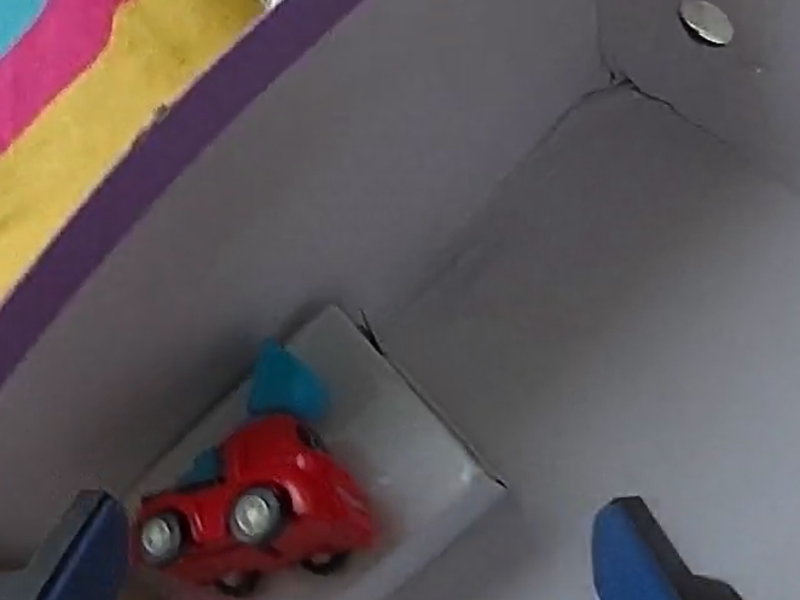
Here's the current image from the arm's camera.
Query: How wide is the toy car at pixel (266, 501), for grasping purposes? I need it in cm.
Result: About 3.3 cm.
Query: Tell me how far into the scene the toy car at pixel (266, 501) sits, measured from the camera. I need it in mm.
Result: About 153 mm.
